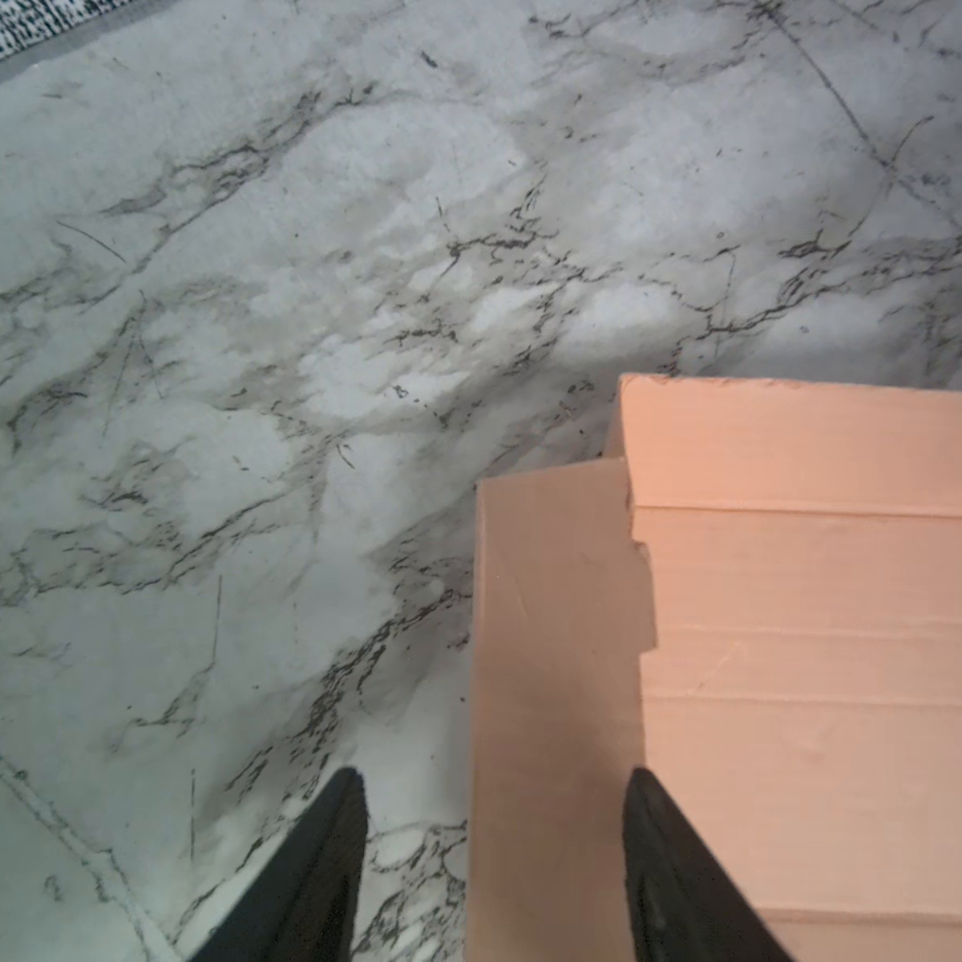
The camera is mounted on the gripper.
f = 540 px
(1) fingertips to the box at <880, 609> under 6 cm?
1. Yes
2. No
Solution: 2
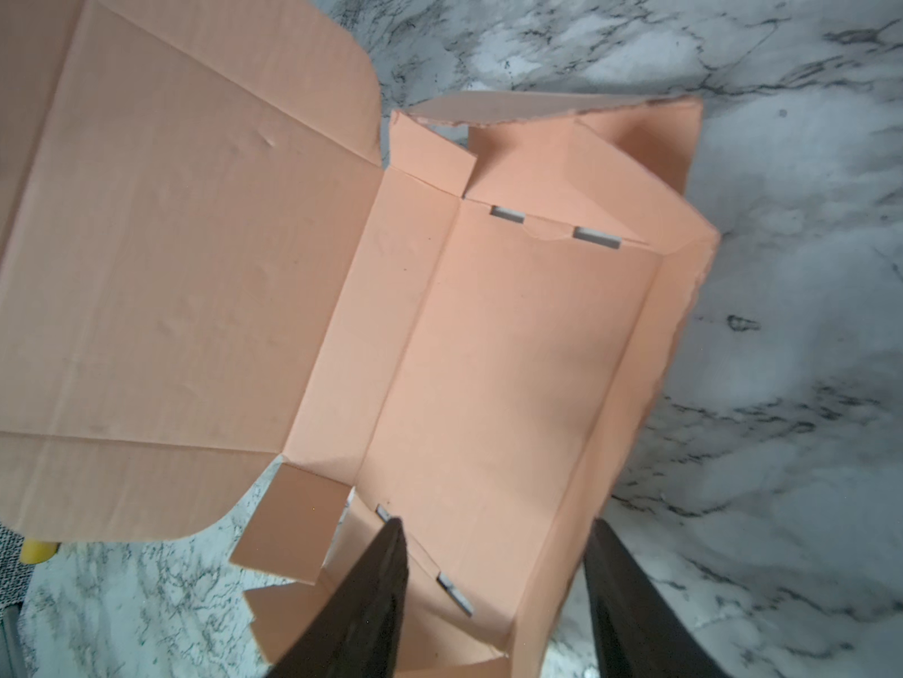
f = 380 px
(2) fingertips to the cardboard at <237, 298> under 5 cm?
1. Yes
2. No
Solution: 2
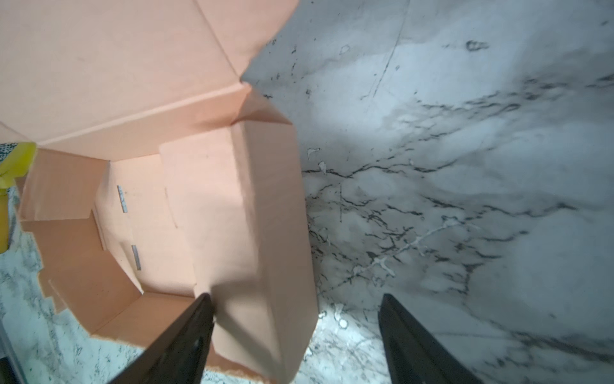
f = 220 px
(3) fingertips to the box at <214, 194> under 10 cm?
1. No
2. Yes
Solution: 2
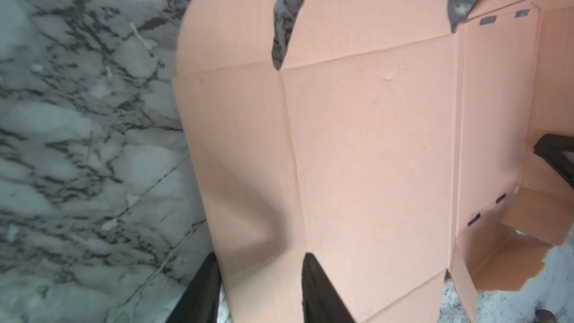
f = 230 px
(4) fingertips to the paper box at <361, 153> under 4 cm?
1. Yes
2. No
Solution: 2
